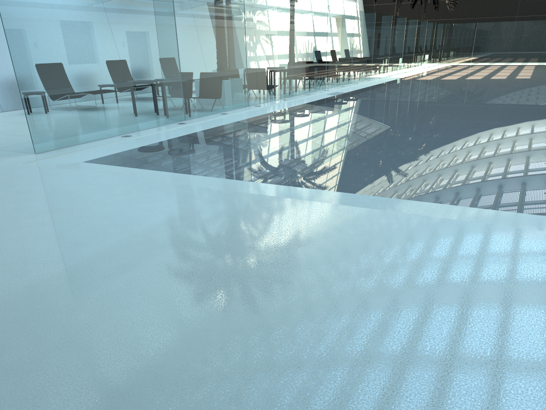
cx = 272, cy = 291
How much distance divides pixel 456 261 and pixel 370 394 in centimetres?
174

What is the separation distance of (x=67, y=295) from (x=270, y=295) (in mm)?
1355

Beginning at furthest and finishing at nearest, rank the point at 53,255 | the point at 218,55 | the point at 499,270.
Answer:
the point at 218,55, the point at 53,255, the point at 499,270

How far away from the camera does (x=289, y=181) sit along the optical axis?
578cm

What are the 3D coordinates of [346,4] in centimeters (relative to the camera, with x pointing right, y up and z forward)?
(550, 2141, 3464)

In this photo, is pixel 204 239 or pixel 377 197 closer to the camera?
pixel 204 239

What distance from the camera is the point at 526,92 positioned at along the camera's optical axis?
49.8 feet

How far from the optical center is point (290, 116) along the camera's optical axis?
11.1 m

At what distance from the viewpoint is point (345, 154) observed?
23.4 feet

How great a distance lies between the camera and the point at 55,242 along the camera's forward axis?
399 cm

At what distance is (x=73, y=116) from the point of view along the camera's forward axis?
7894 millimetres

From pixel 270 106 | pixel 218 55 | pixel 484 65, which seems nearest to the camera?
pixel 218 55

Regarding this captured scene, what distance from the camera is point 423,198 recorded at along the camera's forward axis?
505 cm

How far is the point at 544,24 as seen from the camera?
105 ft

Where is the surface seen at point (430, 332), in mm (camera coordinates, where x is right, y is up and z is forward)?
(890, -233, 2626)

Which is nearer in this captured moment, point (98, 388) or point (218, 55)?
point (98, 388)

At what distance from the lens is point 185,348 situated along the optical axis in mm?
2541

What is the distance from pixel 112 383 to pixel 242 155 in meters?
5.57

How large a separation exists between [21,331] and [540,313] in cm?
308

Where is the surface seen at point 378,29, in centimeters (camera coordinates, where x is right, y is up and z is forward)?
(477, 1188, 2107)

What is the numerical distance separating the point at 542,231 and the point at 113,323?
3.53 metres

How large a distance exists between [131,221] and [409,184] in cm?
324

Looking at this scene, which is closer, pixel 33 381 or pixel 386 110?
pixel 33 381
